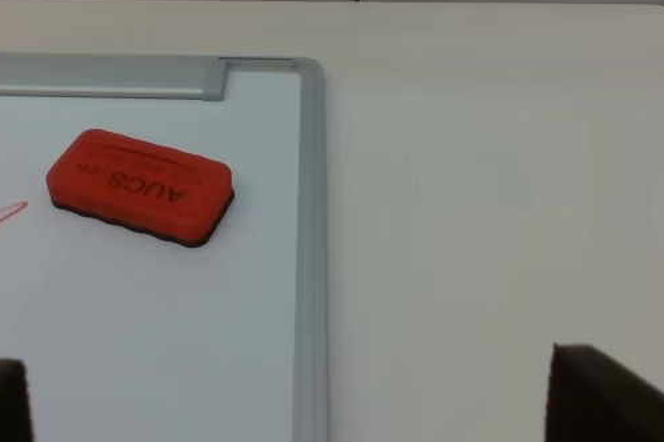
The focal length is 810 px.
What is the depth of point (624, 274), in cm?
44.8
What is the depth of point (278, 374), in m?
0.40
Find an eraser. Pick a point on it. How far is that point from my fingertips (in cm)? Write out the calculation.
Where the fingertips would meet: at (282, 387), depth ≈ 12.0 cm
Eraser: at (166, 192), depth ≈ 45.7 cm
Forward = object depth - fingertip depth = 45.7 - 12.0 = 33.7 cm
Right of the fingertips ≈ -5.9 cm
Down from the fingertips ≈ -2.6 cm
Straight-line distance = √(forward² + right² + down²) = √(33.7² + (-5.9)² + (-2.6)²) = 34.3 cm
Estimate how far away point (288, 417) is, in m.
0.38
